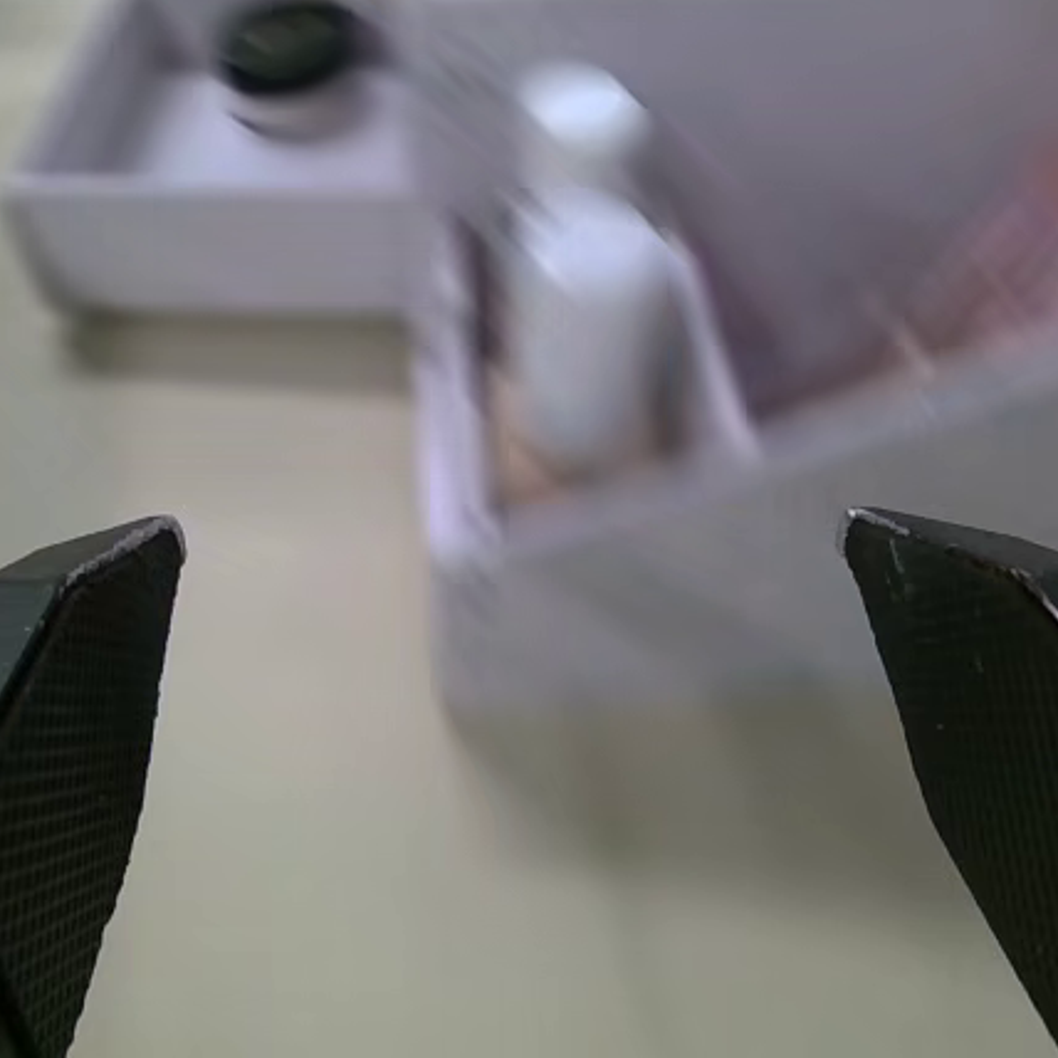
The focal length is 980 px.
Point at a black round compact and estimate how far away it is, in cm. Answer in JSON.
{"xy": [290, 50], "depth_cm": 36.1}
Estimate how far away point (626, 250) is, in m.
0.166
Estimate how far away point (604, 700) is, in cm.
23.9
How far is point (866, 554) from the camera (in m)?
0.097
